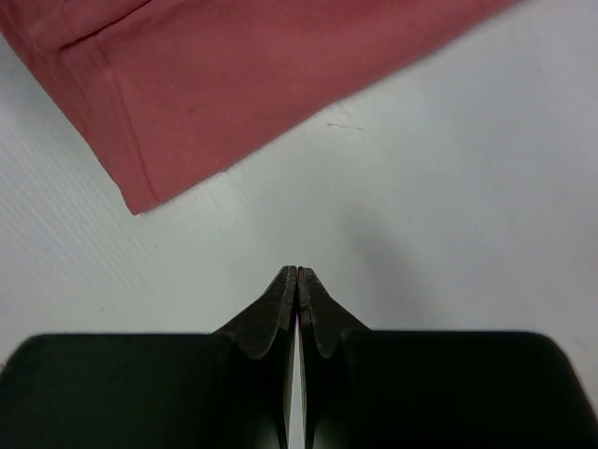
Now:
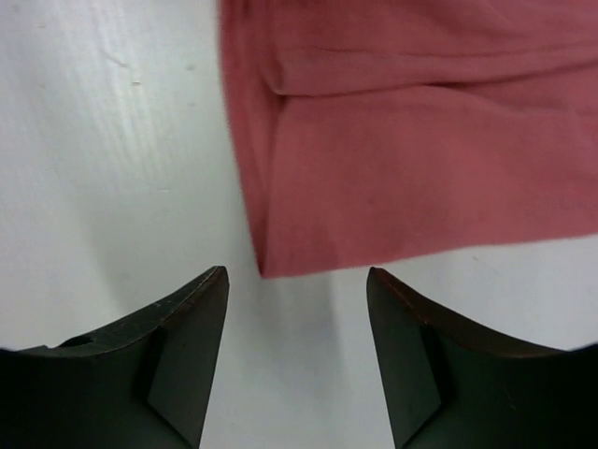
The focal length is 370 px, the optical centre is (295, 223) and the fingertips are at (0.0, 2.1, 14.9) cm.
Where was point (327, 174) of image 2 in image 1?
[141, 105]
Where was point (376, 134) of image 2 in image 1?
[161, 51]
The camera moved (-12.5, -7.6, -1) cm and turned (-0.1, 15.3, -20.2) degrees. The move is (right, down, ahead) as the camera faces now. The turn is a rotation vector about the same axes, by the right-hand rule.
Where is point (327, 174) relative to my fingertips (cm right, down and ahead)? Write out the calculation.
Same point in image 1: (141, 105)
Lens distortion: small
Without the rotation = (141, 105) rotated by (0.1, -15.3, 20.2) degrees = (72, 15)
Disparity in x = 72 - 327 = -255 px
Pixels from centre = 72 - 295 = -223 px
Depth = (focal length * move right - pixels from centre * move ahead) / disparity = (370 * (-12.5) - (-223) * (-1)) / (-255) = (-4625 - 223) / (-255) = -4848 / (-255) = 19.0 cm
Right of the camera = (x - centre x) * depth / focal length = (327 - 295) * 19.0 / 370 = 1.6 cm
Down from the camera = (y - centre y) * depth / focal length = (174 - 223) * 19.0 / 370 = -2.5 cm
From the fingertips = (right, down, depth) - fingertips = (1.6, -2.5, 19.0) - (0.0, 2.1, 14.9) = (1.6, -4.6, 4.1) cm
Between the fingers? no
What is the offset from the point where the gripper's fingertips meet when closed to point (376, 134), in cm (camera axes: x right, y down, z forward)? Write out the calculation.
Same point in image 1: (161, 51)
Lens distortion: small
Without the rotation = (161, 51) rotated by (0.1, -15.3, 20.2) degrees = (118, -29)
Disparity in x = 118 - 376 = -258 px
Pixels from centre = 118 - 295 = -177 px
Depth = (focal length * move right - pixels from centre * move ahead) / disparity = (370 * (-12.5) - (-177) * (-1)) / (-258) = (-4625 - 177) / (-258) = -4802 / (-258) = 18.6 cm
Right of the camera = (x - centre x) * depth / focal length = (376 - 295) * 18.6 / 370 = 4.1 cm
Down from the camera = (y - centre y) * depth / focal length = (134 - 223) * 18.6 / 370 = -4.5 cm
From the fingertips = (right, down, depth) - fingertips = (4.1, -4.5, 18.6) - (0.0, 2.1, 14.9) = (4.1, -6.6, 3.7) cm
Between the fingers? no
